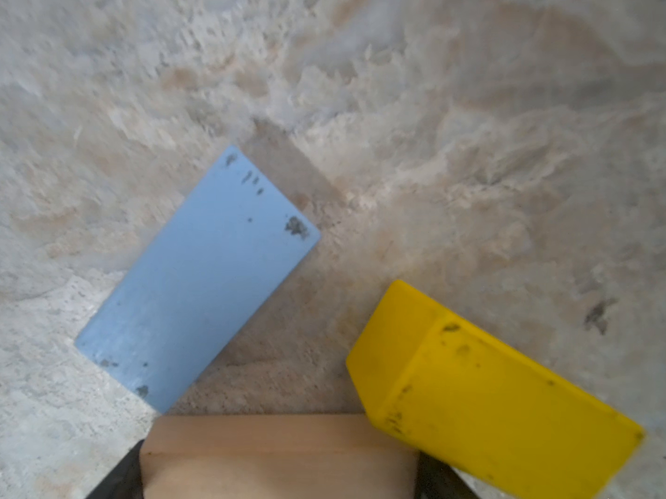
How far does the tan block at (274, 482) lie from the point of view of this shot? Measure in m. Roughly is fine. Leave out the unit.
0.08

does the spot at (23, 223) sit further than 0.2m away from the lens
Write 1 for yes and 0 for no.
0

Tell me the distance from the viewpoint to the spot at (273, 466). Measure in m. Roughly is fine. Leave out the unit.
0.08

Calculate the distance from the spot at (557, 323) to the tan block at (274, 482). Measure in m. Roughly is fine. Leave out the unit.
0.10

